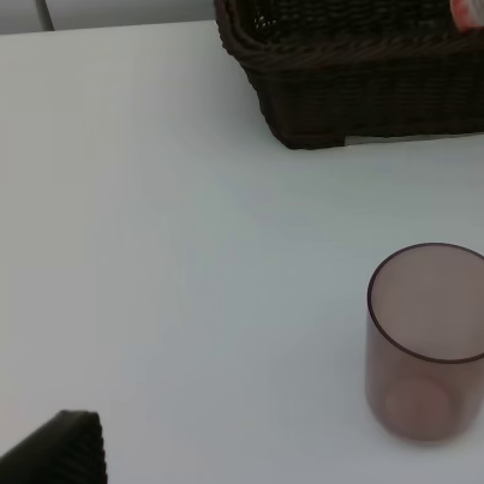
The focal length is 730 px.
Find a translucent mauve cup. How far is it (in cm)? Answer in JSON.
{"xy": [441, 338], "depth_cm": 39.4}
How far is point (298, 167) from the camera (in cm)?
52.7
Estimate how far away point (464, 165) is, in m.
0.528
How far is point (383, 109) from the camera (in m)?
0.509
